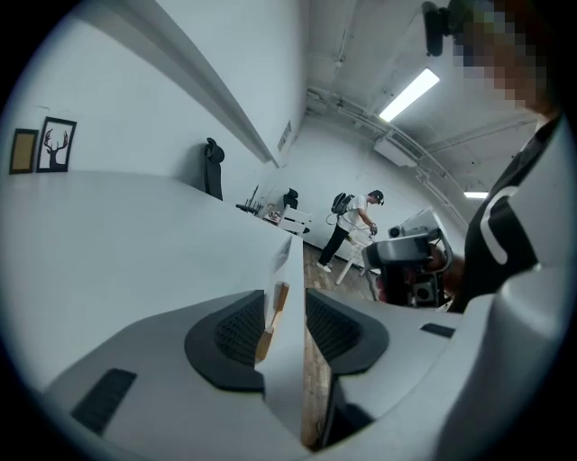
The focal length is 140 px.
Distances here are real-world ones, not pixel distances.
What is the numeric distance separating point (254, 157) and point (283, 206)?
52.19 inches

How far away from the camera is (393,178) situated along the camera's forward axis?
2.60 meters

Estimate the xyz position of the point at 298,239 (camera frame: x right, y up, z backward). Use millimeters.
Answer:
(62, -58, -680)

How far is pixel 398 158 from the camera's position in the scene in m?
2.22

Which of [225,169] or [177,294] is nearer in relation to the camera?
[177,294]

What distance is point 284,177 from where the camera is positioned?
281.8cm

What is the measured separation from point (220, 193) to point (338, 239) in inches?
74.00

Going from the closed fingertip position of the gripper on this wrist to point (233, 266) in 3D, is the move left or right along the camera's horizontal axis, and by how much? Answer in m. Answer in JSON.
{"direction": "left", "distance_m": 0.128}

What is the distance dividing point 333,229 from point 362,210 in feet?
3.56

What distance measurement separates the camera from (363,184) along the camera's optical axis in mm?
2706

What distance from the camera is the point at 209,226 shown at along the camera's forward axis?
40.8 centimetres

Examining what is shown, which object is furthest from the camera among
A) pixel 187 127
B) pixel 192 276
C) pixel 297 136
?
pixel 297 136

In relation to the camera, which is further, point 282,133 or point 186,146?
point 282,133

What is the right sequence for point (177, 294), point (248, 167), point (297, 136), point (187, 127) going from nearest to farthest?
point (177, 294) < point (187, 127) < point (248, 167) < point (297, 136)

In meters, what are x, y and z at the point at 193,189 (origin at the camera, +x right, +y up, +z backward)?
(-0.554, 0.233, -0.703)

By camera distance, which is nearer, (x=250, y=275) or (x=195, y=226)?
(x=250, y=275)

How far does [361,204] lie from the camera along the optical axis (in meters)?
1.94

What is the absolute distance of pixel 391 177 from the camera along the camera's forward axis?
8.542ft

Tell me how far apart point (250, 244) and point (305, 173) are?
2.70 m

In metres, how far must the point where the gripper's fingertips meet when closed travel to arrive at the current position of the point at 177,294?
0.18

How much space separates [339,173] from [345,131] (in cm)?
101.3

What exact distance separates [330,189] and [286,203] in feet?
3.36

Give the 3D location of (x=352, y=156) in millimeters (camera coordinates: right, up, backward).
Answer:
(1436, 1589, -2608)

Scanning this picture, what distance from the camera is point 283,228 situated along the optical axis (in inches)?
50.58

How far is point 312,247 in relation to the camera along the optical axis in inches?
120.15

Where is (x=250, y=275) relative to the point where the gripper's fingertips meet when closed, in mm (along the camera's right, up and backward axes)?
(-88, -51, -175)

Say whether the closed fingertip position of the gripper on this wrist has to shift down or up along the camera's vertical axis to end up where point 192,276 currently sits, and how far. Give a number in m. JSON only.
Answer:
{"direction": "down", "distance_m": 0.032}
